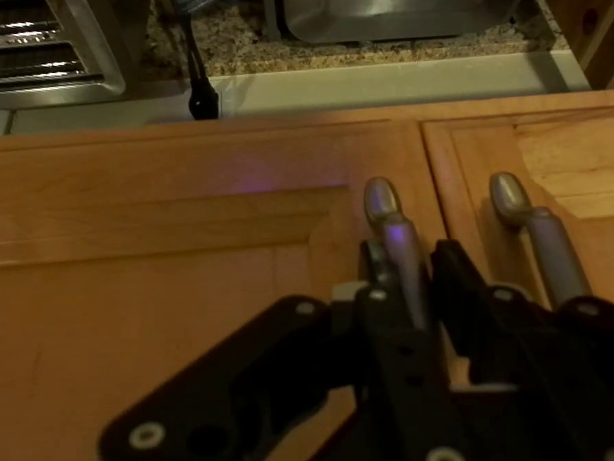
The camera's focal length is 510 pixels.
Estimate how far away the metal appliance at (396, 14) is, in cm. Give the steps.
Actual size ≈ 29.2 cm
Edge pixels: (267, 14), (511, 14)
Apparent size = 511 − 267 = 244 px
Distance = focal length × actual size / apparent size = 510 × 29.2 / 244 = 61.0 cm
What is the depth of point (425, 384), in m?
0.088
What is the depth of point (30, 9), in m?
0.512
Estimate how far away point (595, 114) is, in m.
0.237
